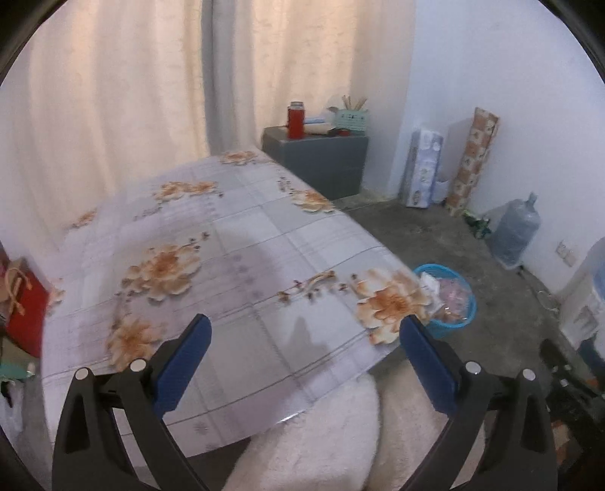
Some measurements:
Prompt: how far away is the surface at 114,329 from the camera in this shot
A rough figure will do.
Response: Somewhere near 22 cm.

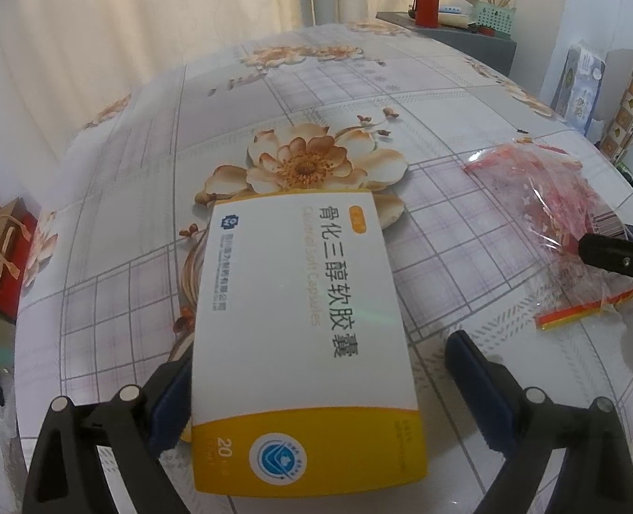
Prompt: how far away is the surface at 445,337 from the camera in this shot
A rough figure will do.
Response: Somewhere near 11 cm.

